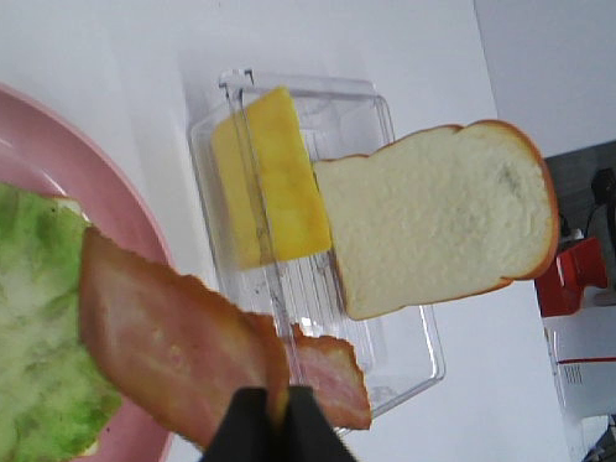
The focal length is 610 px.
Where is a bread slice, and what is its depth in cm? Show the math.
Pixel: (444, 216)
Opposite edges: (423, 132), (460, 296)
Apparent span = sqrt((460 - 423)**2 + (296 - 132)**2) = 168 px
Real span ~ 9.9 cm
Depth = focal length * real span / apparent span = 610 * 9.9 / 168 = 35.9 cm
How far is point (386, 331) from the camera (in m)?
0.43
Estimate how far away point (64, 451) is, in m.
0.24
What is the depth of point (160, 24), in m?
0.34
